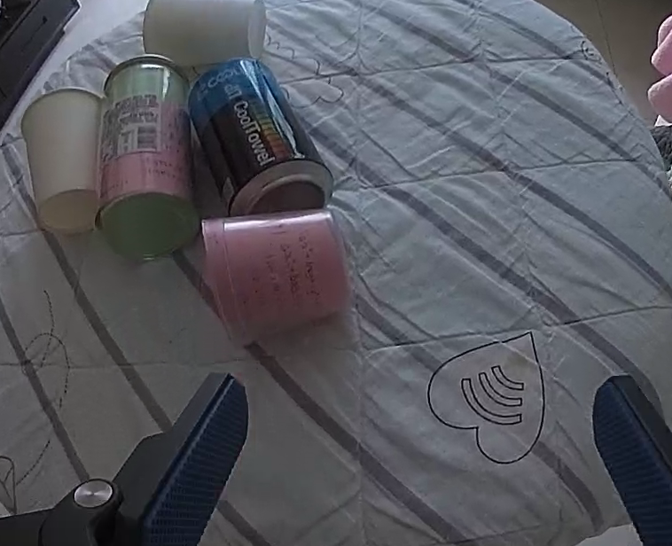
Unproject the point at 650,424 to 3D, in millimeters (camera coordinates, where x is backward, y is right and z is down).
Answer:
(-86, 57, 29)

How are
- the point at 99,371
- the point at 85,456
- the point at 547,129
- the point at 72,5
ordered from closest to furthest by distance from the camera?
the point at 85,456, the point at 99,371, the point at 547,129, the point at 72,5

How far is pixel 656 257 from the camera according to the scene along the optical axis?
291 mm

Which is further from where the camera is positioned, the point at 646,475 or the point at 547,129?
the point at 547,129

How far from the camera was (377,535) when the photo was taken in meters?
0.245

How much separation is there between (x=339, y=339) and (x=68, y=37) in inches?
81.56

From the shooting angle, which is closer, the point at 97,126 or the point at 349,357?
the point at 349,357

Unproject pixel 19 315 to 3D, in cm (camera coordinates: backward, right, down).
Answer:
(-34.4, -22.8, 3.2)

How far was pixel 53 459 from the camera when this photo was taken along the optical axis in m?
0.291

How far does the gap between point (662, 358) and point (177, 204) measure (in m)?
0.294

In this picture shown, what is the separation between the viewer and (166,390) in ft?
0.991

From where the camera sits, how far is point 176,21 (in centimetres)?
38.3

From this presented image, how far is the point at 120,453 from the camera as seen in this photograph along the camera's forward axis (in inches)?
11.31

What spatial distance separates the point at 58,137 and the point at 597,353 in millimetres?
368

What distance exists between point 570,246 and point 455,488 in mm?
154

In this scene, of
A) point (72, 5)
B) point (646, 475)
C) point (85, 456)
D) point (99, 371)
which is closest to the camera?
point (646, 475)

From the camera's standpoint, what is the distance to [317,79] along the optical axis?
15.88 inches

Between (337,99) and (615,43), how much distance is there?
136.6 centimetres

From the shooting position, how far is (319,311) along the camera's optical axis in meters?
0.281

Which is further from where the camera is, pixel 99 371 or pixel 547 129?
pixel 547 129

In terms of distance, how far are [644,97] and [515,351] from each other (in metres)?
1.289

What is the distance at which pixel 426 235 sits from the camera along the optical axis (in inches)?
12.64

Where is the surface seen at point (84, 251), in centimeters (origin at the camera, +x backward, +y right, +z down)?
(-36.1, -18.0, -1.3)
